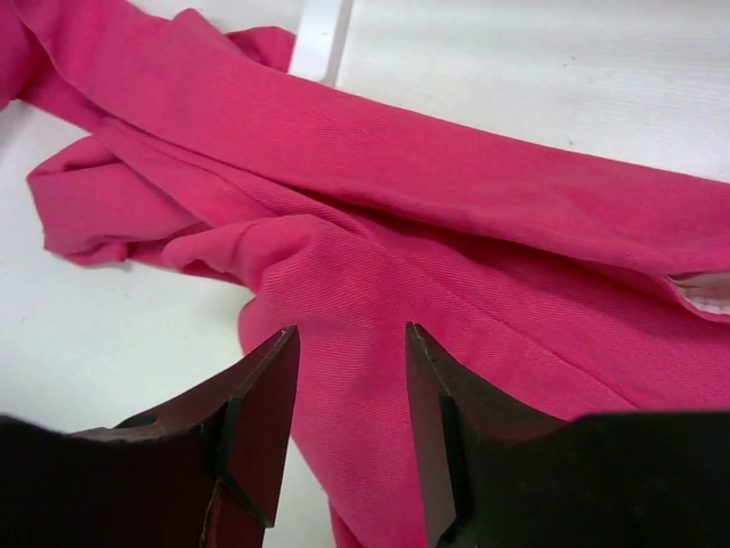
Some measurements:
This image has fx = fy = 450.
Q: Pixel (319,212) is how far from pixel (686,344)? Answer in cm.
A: Roughly 20.4 centimetres.
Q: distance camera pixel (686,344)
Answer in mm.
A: That's 234 millimetres.
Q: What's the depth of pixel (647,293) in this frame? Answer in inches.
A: Depth: 9.1 inches.
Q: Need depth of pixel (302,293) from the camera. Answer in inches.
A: Close to 7.8 inches.
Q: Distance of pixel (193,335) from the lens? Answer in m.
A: Approximately 0.336 metres.
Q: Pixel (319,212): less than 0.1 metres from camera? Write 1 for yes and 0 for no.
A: 0
